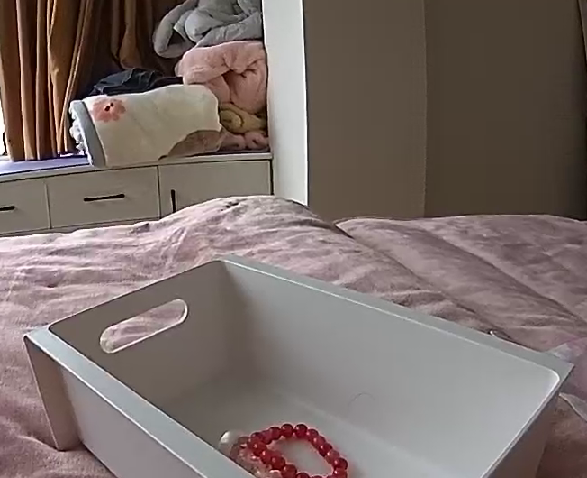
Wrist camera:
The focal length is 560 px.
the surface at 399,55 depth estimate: 152 cm
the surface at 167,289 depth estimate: 41 cm
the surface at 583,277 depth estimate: 79 cm
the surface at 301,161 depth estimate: 156 cm
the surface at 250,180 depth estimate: 180 cm
